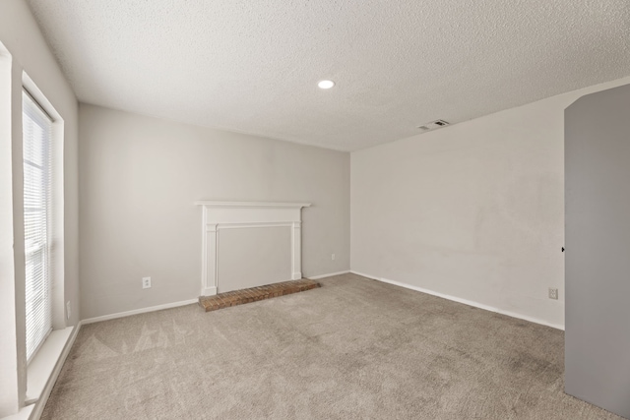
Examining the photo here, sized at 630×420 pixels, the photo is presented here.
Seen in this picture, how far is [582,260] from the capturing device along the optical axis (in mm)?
1741

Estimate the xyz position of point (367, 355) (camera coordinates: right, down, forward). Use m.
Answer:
(0.43, 1.20, 2.25)

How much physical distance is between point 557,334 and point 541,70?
7.96 feet

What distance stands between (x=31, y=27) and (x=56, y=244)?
5.23 feet

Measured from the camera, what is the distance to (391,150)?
4535 millimetres

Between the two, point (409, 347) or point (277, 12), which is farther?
point (409, 347)

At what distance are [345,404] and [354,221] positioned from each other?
3722 millimetres

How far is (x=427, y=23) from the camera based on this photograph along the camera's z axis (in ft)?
5.46

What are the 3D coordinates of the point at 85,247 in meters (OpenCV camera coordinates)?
(-2.45, 0.40, 2.91)

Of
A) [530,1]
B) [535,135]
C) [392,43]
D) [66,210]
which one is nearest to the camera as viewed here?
[530,1]

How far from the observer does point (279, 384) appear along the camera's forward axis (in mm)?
1883

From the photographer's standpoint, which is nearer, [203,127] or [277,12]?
[277,12]

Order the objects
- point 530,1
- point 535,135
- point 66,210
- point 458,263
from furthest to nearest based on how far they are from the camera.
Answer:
point 458,263
point 535,135
point 66,210
point 530,1

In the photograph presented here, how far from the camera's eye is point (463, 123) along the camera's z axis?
141 inches

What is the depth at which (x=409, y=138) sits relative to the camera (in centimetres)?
426

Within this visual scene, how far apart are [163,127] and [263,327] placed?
2.66 meters

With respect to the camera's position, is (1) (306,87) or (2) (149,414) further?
(1) (306,87)

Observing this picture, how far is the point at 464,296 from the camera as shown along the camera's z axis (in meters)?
3.56

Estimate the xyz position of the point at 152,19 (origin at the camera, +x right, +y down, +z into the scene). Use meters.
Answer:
(-0.97, -1.14, 1.63)

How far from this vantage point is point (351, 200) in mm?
5297

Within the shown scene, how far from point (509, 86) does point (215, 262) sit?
3.84m

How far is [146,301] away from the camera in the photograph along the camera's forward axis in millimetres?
3246

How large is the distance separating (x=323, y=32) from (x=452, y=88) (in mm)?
1463
